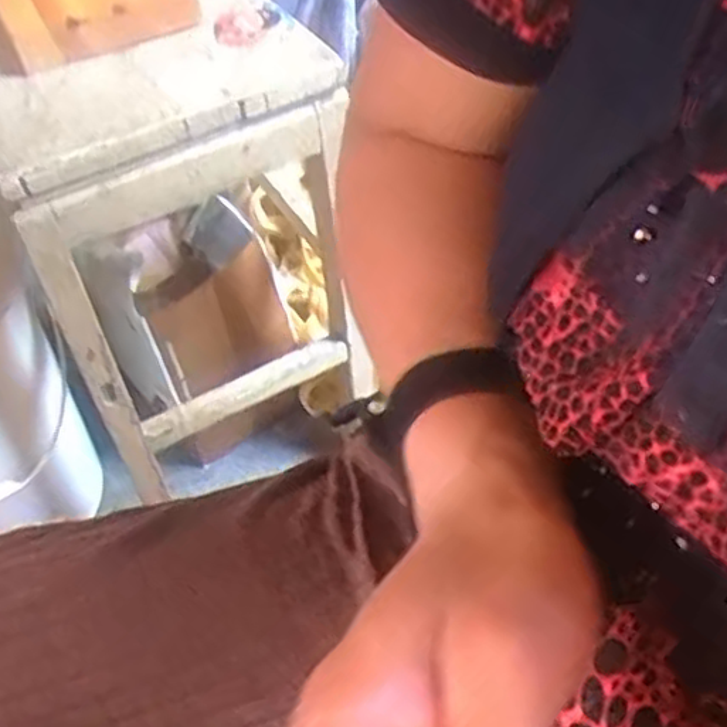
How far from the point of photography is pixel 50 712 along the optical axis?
34.1cm

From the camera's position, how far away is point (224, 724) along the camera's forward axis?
353 mm

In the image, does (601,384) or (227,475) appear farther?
(227,475)

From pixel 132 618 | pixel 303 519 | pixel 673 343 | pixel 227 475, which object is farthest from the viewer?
pixel 227 475

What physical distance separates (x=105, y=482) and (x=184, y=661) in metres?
0.635

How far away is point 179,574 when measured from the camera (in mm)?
362

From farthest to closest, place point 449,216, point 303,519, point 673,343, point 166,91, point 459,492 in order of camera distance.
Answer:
point 166,91, point 303,519, point 449,216, point 459,492, point 673,343

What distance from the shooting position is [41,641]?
1.129 feet

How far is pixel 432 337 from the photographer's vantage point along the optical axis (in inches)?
11.45

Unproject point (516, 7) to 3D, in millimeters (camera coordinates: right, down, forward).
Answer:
(46, -107, 270)

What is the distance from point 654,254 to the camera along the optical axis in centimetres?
20.5

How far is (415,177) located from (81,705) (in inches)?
9.69

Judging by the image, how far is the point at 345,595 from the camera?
0.362 metres

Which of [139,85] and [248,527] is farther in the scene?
[139,85]

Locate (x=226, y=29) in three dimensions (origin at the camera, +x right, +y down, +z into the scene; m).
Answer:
(-0.108, -0.262, 0.696)

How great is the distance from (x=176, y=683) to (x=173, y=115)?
0.384m

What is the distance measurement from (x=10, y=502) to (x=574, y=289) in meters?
0.627

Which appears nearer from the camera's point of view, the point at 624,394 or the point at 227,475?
the point at 624,394

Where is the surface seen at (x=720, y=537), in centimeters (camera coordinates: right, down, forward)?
(8.2, 4.0, 20.0)

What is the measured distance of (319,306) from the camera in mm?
983

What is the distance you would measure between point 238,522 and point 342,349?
1.451 feet

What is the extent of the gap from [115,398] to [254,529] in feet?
1.169

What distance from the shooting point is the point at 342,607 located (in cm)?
36.0
